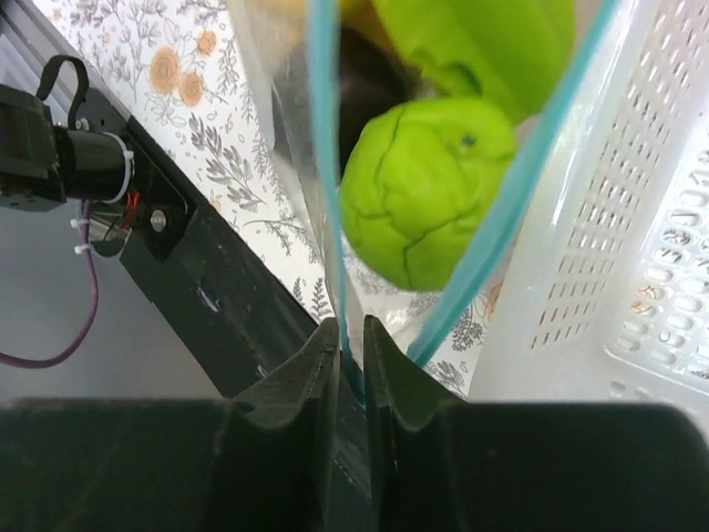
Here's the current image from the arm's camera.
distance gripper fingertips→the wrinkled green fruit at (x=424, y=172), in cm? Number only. 6
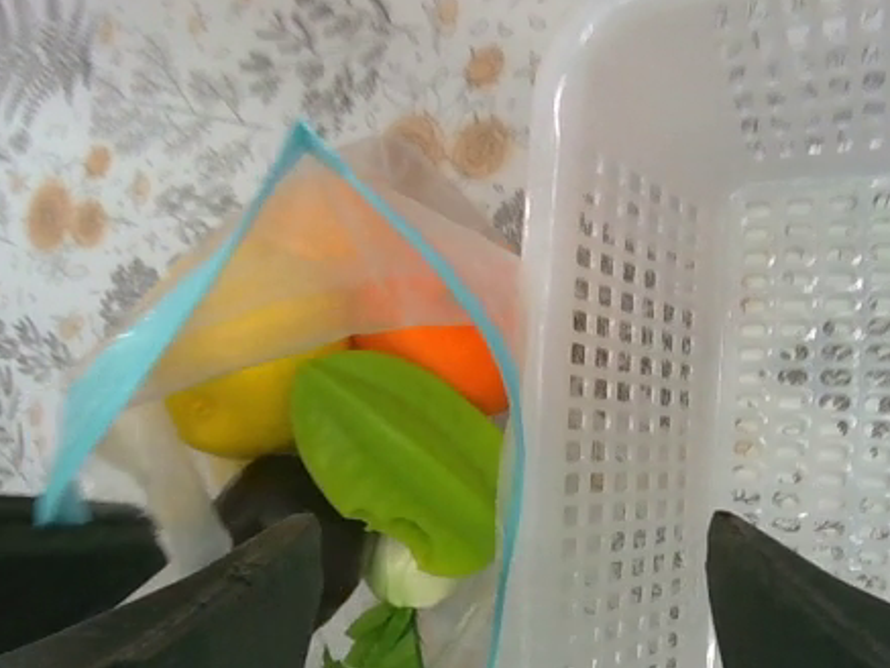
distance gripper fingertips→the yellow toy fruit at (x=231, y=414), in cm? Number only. 17
